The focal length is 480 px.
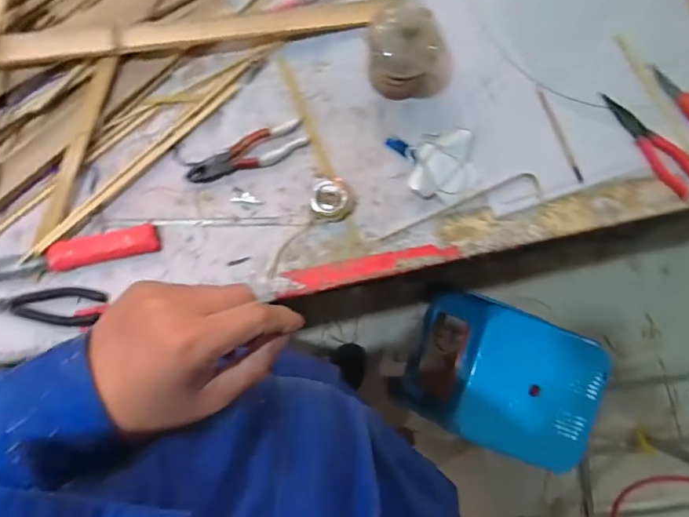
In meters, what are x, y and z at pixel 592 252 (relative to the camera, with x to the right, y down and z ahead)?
(0.696, -0.017, 1.307)

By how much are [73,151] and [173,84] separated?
0.17 metres

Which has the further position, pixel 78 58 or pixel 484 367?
pixel 484 367

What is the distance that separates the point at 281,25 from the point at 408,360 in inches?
35.24

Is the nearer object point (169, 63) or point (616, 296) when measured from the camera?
point (169, 63)

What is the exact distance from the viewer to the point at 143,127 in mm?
719

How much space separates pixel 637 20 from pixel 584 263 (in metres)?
0.77

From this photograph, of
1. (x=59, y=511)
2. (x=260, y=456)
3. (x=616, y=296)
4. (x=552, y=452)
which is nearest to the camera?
(x=59, y=511)

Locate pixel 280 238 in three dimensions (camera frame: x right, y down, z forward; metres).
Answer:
(-0.088, -0.027, 0.686)

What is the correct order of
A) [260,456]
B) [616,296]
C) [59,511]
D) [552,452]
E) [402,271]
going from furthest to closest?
[616,296] > [552,452] > [402,271] > [260,456] > [59,511]

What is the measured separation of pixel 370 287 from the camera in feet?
4.35

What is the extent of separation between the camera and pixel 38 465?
0.26m

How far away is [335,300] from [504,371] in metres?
0.56

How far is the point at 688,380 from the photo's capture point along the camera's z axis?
133.0 centimetres

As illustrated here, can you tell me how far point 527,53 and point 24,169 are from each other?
744mm

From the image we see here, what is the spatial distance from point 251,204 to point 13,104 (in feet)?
1.11

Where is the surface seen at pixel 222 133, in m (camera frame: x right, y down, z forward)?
(-0.173, -0.178, 0.707)

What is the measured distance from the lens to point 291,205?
0.70 m

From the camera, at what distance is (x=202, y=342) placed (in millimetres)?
273

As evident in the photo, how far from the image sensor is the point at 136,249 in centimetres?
68.6

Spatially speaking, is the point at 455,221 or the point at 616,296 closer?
the point at 455,221

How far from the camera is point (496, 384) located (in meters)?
0.91

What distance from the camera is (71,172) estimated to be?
26.65 inches
